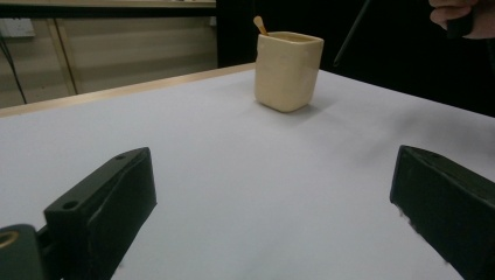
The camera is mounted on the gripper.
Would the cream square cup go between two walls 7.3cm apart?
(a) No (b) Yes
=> (a) No
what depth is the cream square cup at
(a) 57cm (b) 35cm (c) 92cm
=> (b) 35cm
